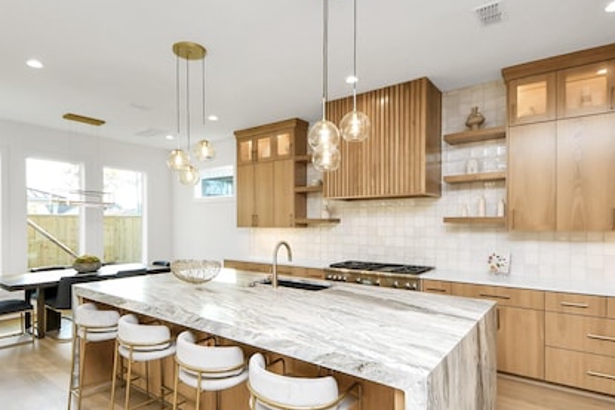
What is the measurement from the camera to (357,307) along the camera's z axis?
2006 mm

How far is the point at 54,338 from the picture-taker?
408 centimetres

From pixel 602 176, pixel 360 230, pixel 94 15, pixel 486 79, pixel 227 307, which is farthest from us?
pixel 360 230

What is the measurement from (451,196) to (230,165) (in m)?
3.54

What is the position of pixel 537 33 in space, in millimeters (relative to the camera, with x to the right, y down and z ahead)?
(1649, -1230, 2913)

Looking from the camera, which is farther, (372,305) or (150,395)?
(150,395)

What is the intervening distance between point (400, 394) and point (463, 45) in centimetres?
276

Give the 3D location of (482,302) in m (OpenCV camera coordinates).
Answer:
(1.00, 0.58, 2.20)

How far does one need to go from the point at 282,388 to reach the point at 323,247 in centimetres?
359

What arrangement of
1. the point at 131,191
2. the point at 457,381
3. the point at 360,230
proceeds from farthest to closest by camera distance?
the point at 131,191
the point at 360,230
the point at 457,381

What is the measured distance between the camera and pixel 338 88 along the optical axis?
13.0ft

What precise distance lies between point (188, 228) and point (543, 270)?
5.35 meters

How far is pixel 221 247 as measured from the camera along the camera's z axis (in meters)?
6.18

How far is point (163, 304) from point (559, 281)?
3.29 meters

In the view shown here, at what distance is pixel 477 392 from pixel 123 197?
20.2 feet

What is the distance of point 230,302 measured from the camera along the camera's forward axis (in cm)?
207

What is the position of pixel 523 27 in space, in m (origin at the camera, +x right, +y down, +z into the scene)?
(1.51, -1.24, 2.83)

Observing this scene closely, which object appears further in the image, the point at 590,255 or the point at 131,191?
the point at 131,191

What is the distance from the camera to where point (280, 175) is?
5035mm

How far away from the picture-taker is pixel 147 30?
8.96 feet

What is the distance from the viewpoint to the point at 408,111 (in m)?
3.81

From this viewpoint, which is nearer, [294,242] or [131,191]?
[294,242]

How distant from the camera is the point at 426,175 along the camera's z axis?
3.73 metres
